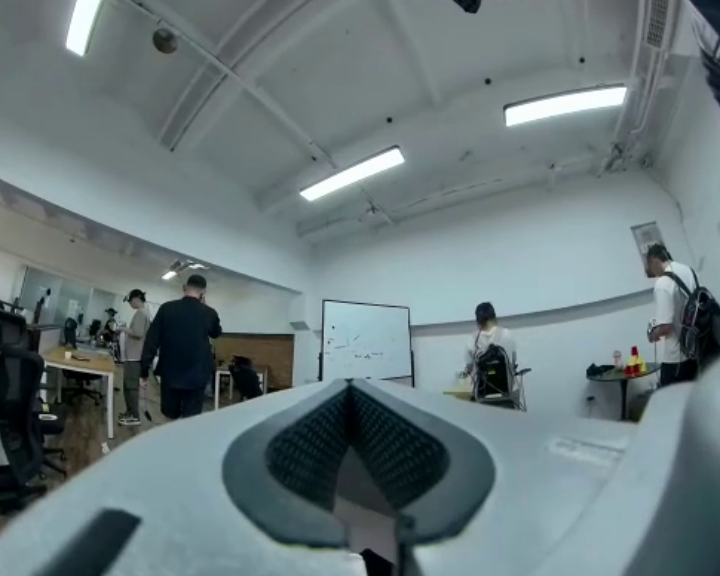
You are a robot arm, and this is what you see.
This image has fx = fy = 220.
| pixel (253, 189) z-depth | 295.4 centimeters |
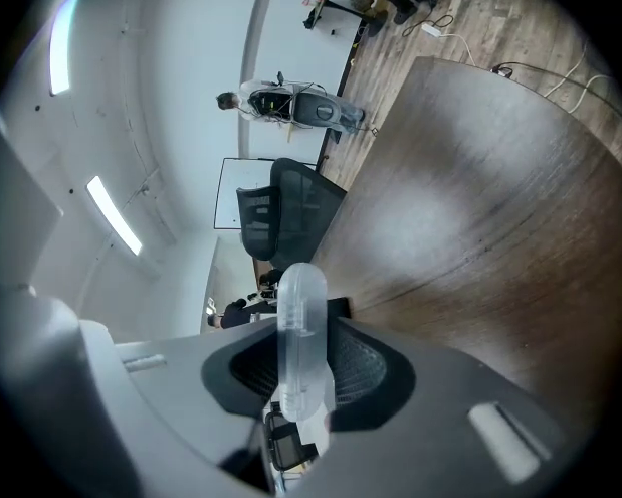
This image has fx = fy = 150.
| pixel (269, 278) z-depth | 251.1 centimeters |
